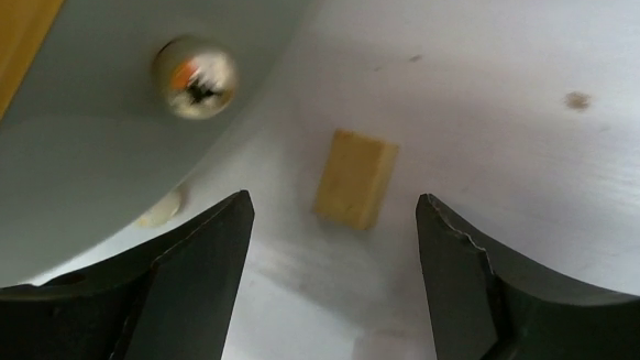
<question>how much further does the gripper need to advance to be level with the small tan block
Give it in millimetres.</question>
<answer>10</answer>
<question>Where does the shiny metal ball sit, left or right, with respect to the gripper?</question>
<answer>left</answer>
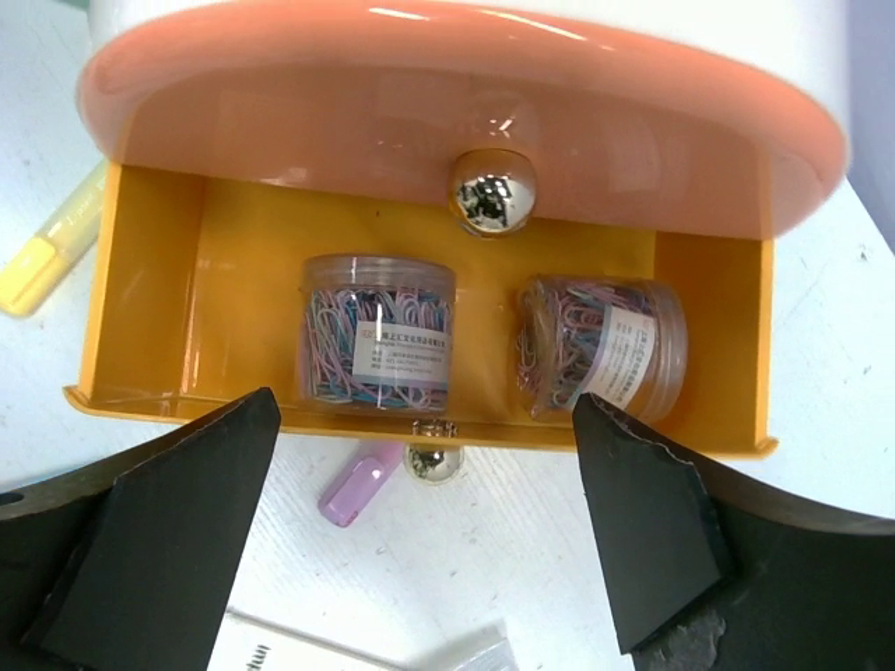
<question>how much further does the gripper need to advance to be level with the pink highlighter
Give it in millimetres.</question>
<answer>55</answer>
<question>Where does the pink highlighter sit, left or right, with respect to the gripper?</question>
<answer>left</answer>
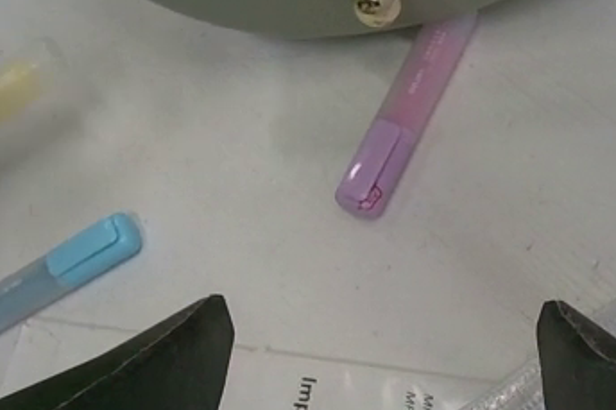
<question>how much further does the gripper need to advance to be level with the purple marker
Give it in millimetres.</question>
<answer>174</answer>
